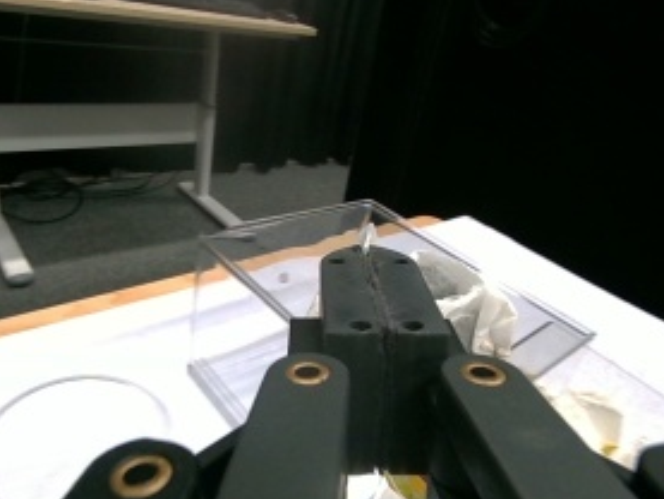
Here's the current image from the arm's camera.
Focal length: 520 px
Now find how far the spot at (384, 147) is from the spot at (61, 423). [cm] Reply in plain English.
Answer: distance from the spot at (61, 423) to the spot at (384, 147) is roughly 130.4 centimeters
Does this frame include the can?
Answer: No.
Locate the box with one point.
Answer: (272, 255)
How far is the spot at (164, 404) from the spot at (425, 361)? [cm] Reply in plain English.
Answer: From the spot at (164, 404) to the spot at (425, 361) it is 29.1 centimeters.
